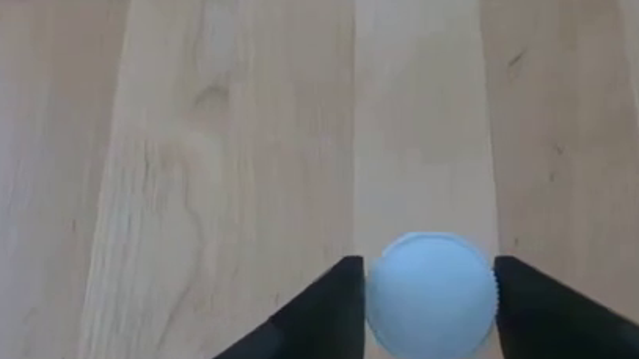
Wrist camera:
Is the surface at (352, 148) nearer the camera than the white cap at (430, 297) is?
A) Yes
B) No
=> B)
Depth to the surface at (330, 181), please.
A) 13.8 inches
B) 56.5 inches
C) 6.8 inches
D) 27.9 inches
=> C)
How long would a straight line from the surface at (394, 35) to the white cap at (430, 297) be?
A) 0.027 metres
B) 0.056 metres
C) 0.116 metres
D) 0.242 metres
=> C)
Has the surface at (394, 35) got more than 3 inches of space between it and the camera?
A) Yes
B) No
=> A)
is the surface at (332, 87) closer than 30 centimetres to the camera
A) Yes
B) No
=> A)
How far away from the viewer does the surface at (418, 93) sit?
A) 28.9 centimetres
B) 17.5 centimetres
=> B)
